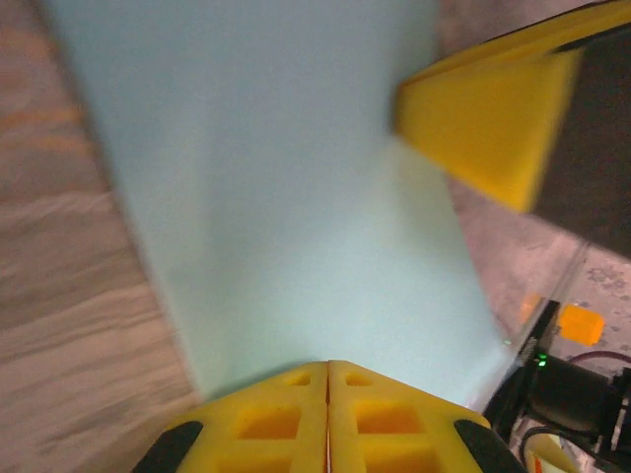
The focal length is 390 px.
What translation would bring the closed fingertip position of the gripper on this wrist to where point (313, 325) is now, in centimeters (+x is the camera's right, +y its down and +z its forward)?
(-0.3, -1.2, 0.7)

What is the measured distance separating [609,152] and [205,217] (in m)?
0.08

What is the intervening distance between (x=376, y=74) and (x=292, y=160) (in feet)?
0.11

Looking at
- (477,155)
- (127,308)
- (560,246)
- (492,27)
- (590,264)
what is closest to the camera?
(127,308)

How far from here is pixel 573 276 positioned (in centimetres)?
50.3

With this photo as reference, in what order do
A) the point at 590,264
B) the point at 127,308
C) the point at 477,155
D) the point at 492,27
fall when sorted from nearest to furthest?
1. the point at 127,308
2. the point at 477,155
3. the point at 492,27
4. the point at 590,264

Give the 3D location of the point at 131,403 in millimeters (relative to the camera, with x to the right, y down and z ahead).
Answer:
(-33, 29, 68)

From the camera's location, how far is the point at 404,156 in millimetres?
115

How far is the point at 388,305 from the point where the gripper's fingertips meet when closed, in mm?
39

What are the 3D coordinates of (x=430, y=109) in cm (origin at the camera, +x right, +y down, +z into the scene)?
(2.8, -3.2, 9.6)

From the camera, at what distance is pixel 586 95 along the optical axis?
0.08 meters

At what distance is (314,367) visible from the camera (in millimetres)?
85

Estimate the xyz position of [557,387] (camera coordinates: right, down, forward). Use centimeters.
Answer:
(20.5, 13.0, 33.1)

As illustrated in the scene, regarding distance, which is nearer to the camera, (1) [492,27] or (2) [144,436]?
(2) [144,436]

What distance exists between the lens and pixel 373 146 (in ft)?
0.34

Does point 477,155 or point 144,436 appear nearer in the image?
point 144,436

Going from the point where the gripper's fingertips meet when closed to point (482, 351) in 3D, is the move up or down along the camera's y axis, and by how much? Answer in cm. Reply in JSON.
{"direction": "down", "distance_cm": 3.9}

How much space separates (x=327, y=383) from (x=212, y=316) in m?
0.03

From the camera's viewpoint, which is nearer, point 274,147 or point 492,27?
point 274,147

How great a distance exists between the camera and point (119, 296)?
6.1 centimetres

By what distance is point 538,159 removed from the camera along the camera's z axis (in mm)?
84

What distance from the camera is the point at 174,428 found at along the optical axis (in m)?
0.06

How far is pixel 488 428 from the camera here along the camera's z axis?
61 millimetres

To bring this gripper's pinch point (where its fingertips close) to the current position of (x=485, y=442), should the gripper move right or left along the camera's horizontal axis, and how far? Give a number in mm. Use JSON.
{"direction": "right", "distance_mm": 23}

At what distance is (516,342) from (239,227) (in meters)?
0.33

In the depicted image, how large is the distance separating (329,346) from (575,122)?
0.261 feet

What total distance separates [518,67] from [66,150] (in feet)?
0.27
